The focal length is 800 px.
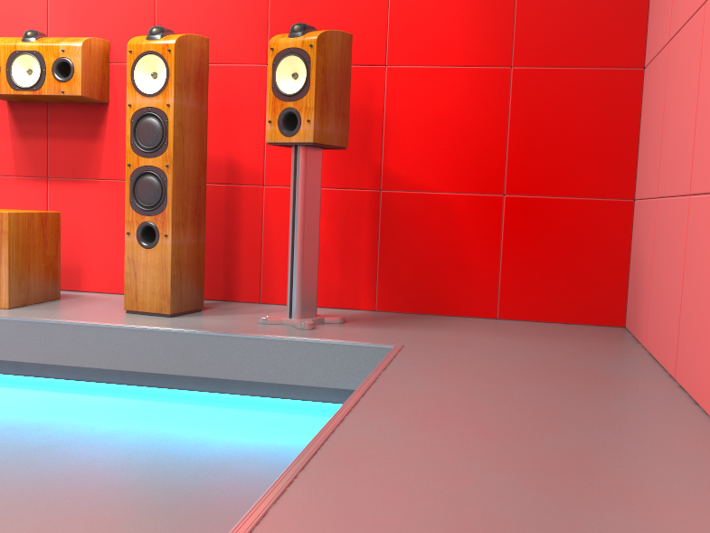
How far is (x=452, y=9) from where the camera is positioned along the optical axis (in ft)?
10.5

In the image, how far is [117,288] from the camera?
3.56m

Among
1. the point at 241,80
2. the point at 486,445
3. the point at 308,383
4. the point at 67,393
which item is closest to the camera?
the point at 486,445

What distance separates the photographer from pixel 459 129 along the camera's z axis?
3217 mm

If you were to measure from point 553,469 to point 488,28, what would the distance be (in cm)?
221

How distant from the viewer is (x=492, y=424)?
165cm

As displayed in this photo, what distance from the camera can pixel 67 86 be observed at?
3.29 metres

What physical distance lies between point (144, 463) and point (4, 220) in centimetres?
134

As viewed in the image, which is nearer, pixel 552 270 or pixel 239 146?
pixel 552 270

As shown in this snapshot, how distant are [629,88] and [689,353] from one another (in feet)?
4.64

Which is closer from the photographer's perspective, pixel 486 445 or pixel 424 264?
pixel 486 445

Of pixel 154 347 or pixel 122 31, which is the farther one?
pixel 122 31

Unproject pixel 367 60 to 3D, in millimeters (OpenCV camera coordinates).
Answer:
(52, -835, 3270)

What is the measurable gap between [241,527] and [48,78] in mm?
2718

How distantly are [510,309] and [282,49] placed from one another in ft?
4.42

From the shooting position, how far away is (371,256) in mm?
3321

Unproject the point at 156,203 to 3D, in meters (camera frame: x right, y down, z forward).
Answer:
(-0.72, -0.23, 2.92)

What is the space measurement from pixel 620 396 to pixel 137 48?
2.05 m

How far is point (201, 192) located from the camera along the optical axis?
10.1 feet

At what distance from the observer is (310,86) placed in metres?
2.74

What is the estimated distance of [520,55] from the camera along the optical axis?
315 centimetres

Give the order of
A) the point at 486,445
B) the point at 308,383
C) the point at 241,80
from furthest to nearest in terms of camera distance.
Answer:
the point at 241,80 → the point at 308,383 → the point at 486,445

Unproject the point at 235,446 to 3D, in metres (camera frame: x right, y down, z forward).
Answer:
(-0.34, 0.51, 2.25)
